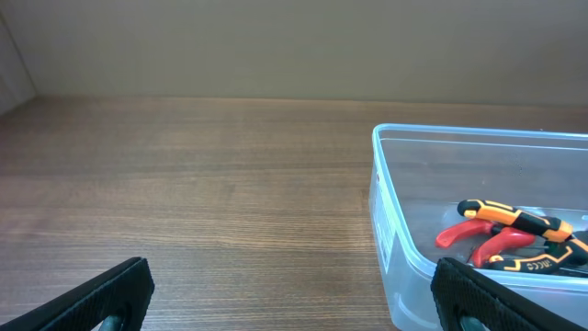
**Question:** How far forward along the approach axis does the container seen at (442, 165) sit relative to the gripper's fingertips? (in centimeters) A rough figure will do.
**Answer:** 23 cm

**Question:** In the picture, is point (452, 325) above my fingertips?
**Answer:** no

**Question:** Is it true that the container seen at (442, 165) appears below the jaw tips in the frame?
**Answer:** no

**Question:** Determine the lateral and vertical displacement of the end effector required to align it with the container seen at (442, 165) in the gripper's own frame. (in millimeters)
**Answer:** 164 mm right; 72 mm down

